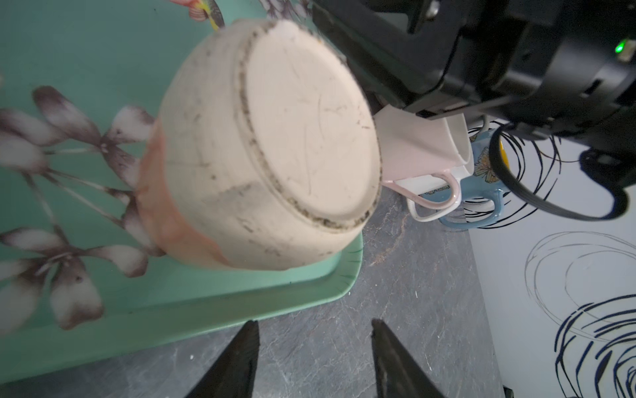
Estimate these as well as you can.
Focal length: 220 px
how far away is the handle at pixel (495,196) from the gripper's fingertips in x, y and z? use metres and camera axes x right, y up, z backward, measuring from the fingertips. (0.248, 0.056, -0.210)
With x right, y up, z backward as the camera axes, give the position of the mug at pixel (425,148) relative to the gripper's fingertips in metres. (0.096, 0.094, -0.099)
